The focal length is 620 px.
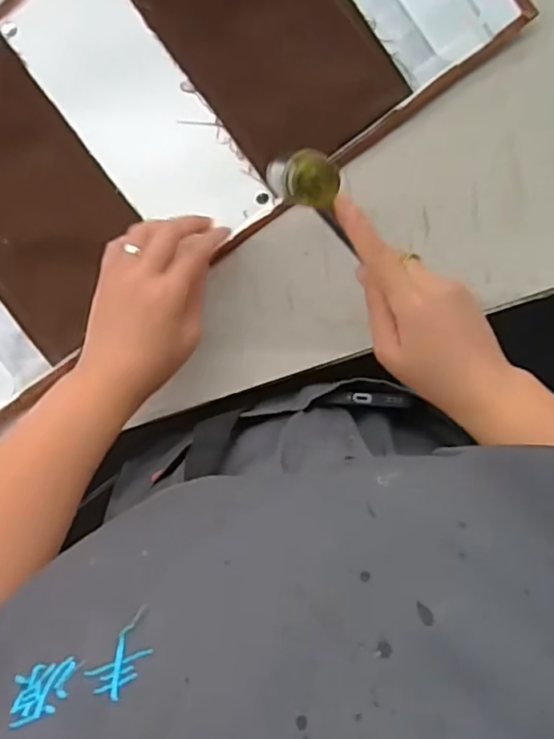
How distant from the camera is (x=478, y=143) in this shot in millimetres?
433

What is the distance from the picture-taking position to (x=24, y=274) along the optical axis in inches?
18.56

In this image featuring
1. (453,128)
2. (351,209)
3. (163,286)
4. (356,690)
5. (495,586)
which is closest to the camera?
(356,690)

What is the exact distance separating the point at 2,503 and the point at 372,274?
0.237 meters

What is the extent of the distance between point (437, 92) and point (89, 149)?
0.255 m

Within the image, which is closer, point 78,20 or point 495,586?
point 495,586

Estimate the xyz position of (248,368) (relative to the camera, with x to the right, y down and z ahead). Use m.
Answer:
(-0.021, -0.001, 0.477)

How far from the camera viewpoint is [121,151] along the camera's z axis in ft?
1.481

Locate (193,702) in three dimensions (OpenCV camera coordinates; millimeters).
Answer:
(-21, 86, 167)

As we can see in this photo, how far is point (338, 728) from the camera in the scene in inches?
6.13

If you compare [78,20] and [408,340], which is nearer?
[408,340]

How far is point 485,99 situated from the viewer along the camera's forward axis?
0.426 meters

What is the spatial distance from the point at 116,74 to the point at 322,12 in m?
0.152

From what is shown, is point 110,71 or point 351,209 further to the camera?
point 110,71

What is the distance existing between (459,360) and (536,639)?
0.202 meters

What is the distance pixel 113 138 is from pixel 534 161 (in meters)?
0.307

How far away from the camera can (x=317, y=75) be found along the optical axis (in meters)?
0.425

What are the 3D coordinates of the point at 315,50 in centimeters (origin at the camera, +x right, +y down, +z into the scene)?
(2.7, -22.3, 42.1)

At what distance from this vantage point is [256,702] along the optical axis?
0.540 feet

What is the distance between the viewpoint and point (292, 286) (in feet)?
1.522

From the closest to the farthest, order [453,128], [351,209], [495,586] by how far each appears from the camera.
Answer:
[495,586], [351,209], [453,128]

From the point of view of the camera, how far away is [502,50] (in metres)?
0.421

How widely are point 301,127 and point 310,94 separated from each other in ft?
0.077
